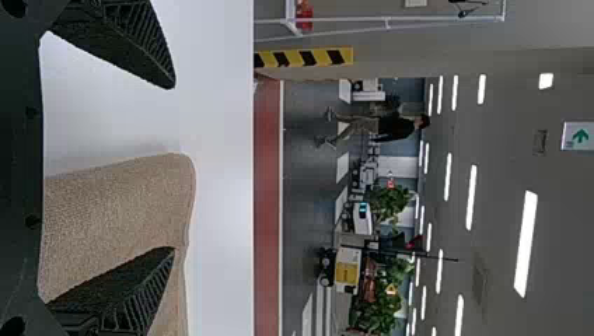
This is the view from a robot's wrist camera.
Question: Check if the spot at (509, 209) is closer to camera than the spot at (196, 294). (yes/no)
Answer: no

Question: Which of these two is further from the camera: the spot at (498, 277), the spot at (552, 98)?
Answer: the spot at (498, 277)

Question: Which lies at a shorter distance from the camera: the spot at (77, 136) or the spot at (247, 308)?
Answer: the spot at (77, 136)

